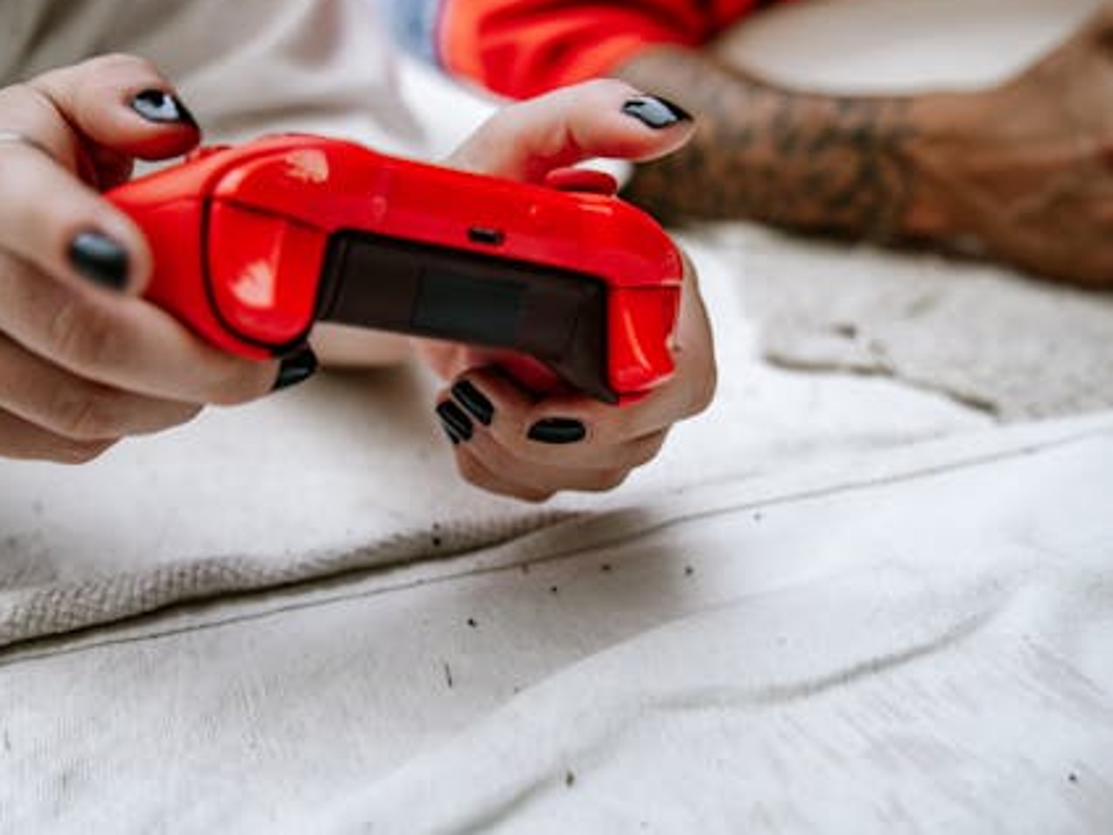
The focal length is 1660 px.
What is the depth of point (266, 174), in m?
0.388
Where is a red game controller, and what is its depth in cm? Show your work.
Position in the image: (408, 261)
Endpoints: (108, 192), (675, 303)
Apparent span = sqrt((675 - 108)^2 + (303 - 192)^2) = 578 px
Physical span ≈ 14.2 cm
Distance from the camera = focal length * physical span / apparent span = 1660 * 14.2 / 578 = 40.8 cm
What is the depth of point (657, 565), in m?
0.515
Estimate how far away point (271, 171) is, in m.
0.389
